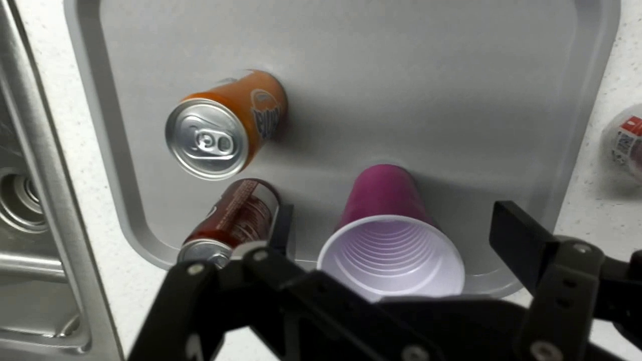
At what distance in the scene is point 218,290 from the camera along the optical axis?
0.349 feet

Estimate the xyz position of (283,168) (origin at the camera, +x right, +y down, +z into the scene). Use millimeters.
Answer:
(-39, -8, 343)

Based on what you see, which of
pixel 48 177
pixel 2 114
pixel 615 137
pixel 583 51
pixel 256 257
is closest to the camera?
pixel 256 257

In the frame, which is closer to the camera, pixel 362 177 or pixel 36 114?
pixel 362 177

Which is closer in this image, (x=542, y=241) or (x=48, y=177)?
(x=542, y=241)

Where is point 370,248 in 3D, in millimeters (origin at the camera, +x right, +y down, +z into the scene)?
(38, 59, 297)

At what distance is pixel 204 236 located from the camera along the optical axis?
0.263m

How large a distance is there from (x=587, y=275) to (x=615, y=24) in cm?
24.0

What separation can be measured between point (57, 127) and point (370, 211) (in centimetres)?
32.6

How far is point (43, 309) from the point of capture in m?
0.543

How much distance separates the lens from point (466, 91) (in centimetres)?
29.5

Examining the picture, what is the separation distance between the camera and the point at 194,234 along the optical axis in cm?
26.9

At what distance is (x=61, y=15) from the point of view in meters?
0.313

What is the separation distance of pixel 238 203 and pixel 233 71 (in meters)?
0.112

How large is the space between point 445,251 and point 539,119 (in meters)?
0.148

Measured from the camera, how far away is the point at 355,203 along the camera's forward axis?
26.1cm

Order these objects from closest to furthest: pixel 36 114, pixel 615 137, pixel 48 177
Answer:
pixel 615 137 < pixel 36 114 < pixel 48 177

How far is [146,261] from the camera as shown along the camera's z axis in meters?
0.417

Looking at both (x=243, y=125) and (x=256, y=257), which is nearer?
(x=256, y=257)

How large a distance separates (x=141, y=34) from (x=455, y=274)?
0.309 meters

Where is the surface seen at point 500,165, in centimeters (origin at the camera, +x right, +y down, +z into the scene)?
(15.3, -0.9, 31.7)

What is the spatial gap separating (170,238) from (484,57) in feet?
1.143

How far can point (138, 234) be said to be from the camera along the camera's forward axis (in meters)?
0.385
